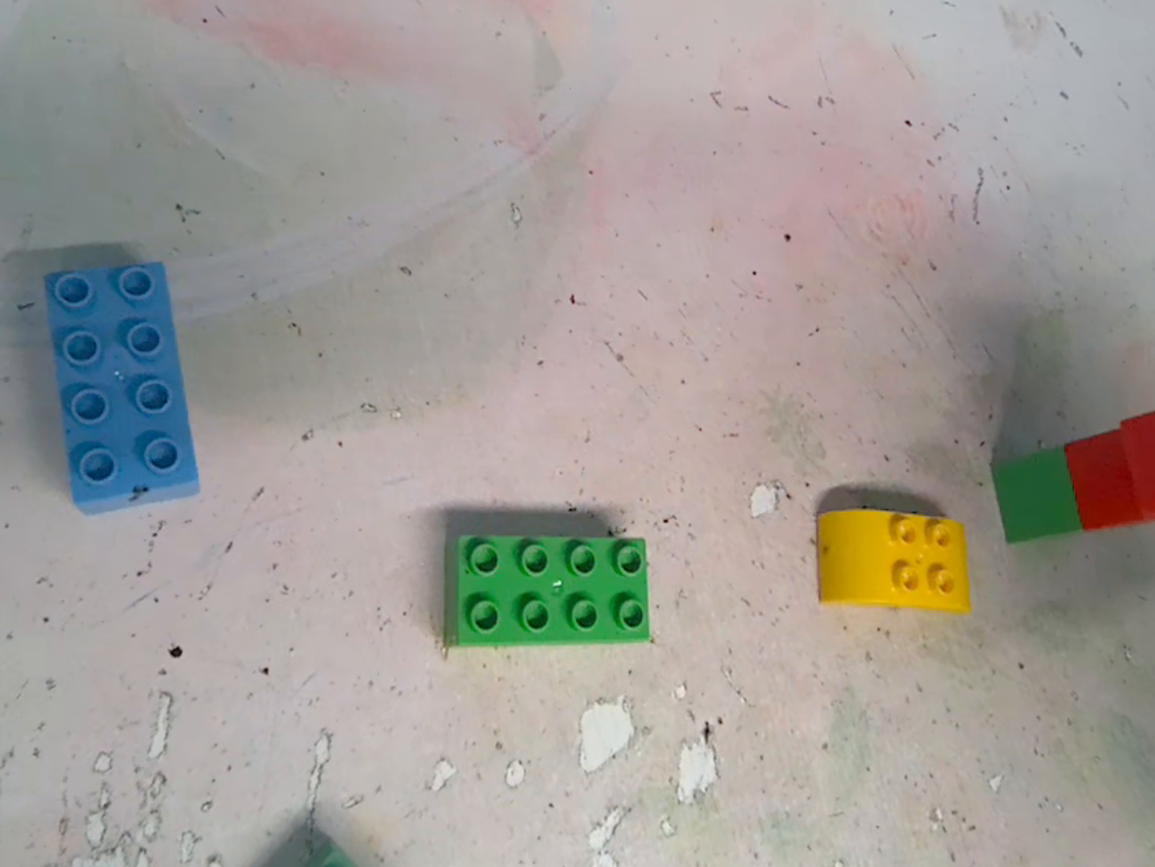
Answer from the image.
### Need to know how long the blue oblong brick is before moving on.
Approximately 6.4 cm.

